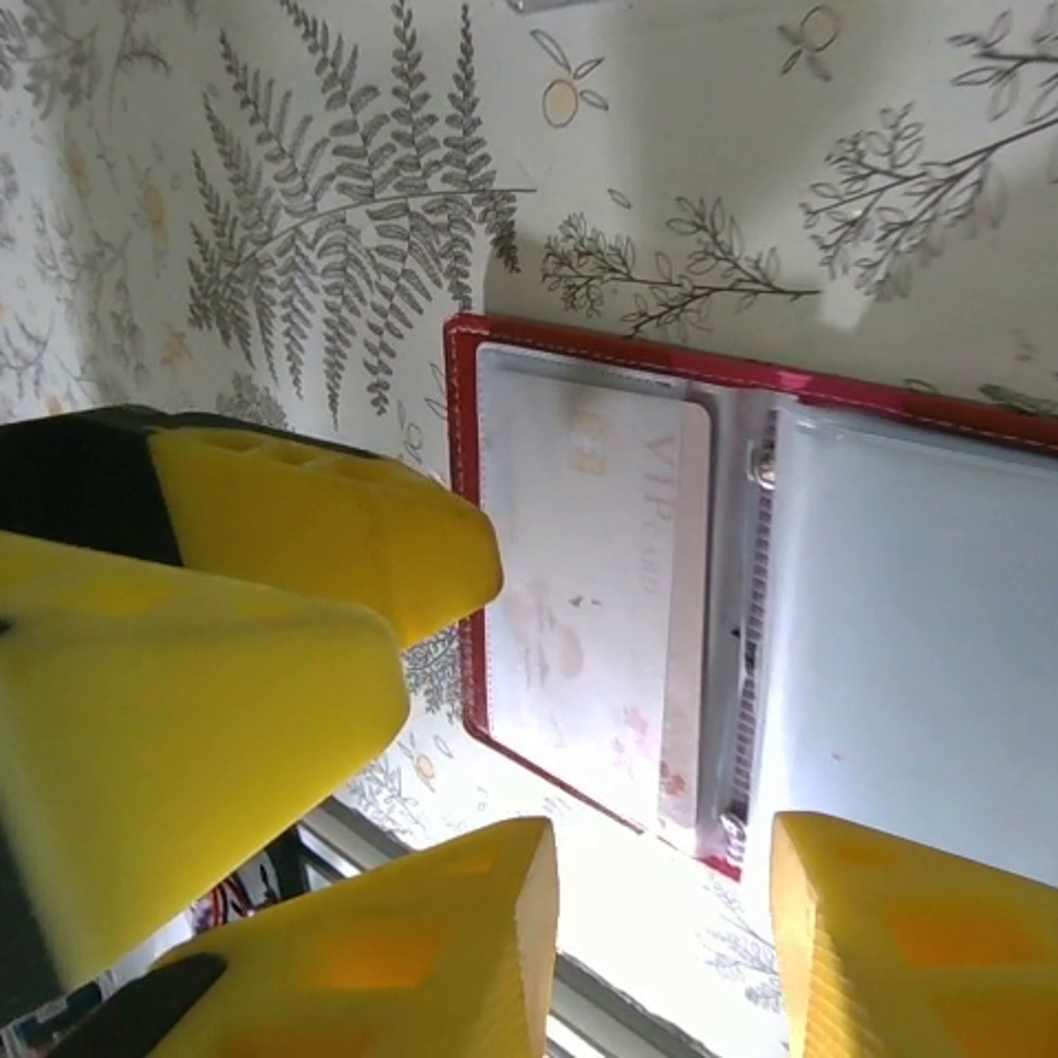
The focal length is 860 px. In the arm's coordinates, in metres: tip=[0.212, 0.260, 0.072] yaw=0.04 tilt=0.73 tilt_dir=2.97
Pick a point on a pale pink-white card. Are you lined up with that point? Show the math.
Pale pink-white card: pixel (598, 607)
Spot straight below the gripper: (889, 682)
Offset right in the image ≈ -0.061 m
Offset up in the image ≈ -0.004 m
Image right, in the arm's axes = (cos(yaw), sin(yaw)) = (cos(0.04), sin(0.04)) = (0.999, 0.040)
Image up, in the arm's axes = (-sin(yaw), cos(yaw)) = (-0.040, 0.999)
Move = offset right * image right + offset up * image up = -0.061 * (0.999, 0.040) + (-0.004) * (-0.040, 0.999) = (-0.061, -0.006) m
New position = tip + move = (0.212, 0.260) + (-0.061, -0.006) = (0.151, 0.254) m
Length of the move = sqrt((-0.061)^2 + (-0.006)^2) = 0.061 m
Lined up (within 0.02 m)? 0.061 >= 0.02, so no
